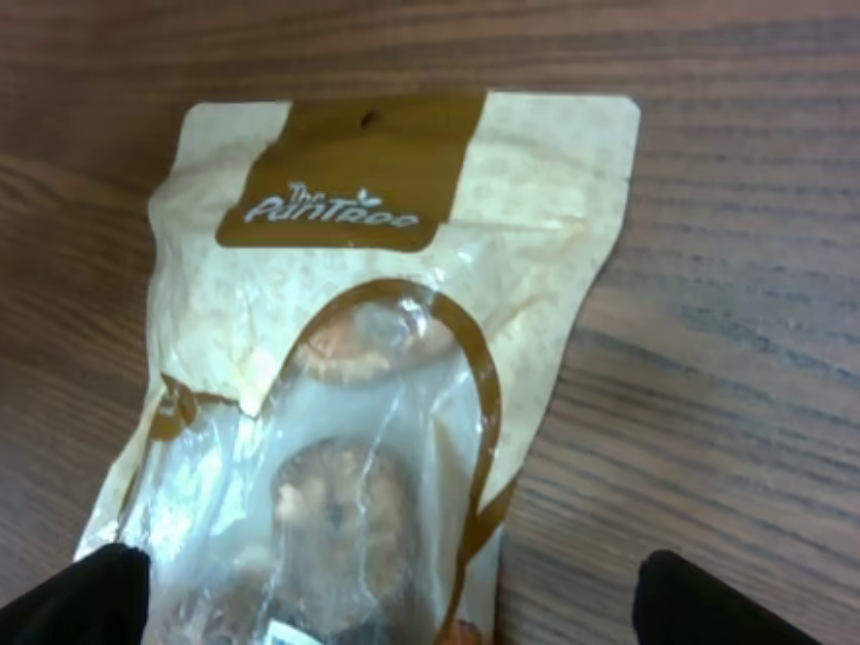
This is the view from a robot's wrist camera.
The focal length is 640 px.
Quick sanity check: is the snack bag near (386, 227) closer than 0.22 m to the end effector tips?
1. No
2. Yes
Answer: 2
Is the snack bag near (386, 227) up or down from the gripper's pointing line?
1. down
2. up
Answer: 2
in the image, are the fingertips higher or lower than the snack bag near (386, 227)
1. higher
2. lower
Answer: 2
